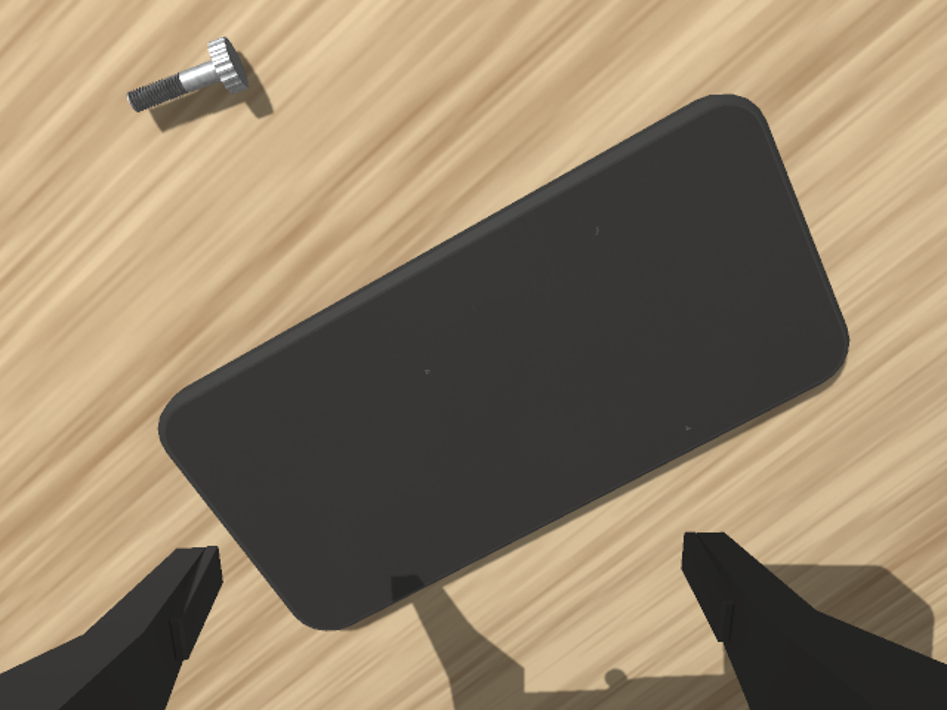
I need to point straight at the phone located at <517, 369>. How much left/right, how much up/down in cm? right 1.4 cm, up 0.9 cm
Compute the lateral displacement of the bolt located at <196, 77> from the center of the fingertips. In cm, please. left 4.6 cm
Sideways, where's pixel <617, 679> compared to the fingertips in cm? right 4.3 cm
